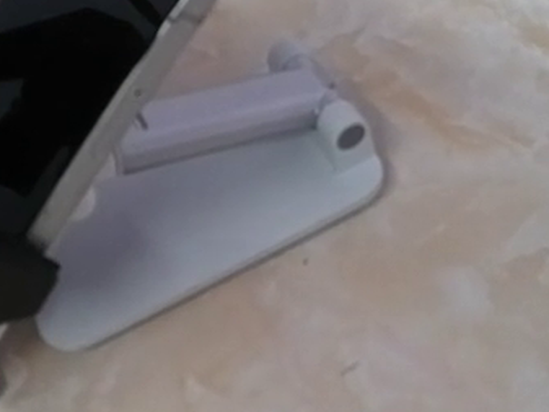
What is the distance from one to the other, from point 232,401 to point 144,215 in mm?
72

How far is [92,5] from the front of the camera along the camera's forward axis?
0.18m

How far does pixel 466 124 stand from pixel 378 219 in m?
0.04

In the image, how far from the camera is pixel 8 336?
238mm

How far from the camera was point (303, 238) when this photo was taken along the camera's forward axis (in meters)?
0.24

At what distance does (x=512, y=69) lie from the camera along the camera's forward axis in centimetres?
26.6

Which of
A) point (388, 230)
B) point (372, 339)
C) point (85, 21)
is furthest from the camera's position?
point (388, 230)

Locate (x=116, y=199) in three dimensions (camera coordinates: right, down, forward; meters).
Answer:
(-0.051, -0.002, 0.264)

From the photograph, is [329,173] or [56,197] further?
[329,173]

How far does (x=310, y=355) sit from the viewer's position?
0.22m

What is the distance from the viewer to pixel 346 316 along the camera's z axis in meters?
0.22

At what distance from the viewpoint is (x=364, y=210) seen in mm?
242

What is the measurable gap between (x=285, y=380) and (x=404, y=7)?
0.15 m

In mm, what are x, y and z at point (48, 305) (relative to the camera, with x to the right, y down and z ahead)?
(-68, 30, 243)

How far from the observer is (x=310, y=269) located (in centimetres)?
23.3

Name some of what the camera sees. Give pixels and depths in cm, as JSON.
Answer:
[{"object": "dark-screened phone", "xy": [79, 30], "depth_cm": 18.1}, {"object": "small white folding stand", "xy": [217, 209], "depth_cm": 25.3}]

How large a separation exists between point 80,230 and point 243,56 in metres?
0.09

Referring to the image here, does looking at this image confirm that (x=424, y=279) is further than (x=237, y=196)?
No
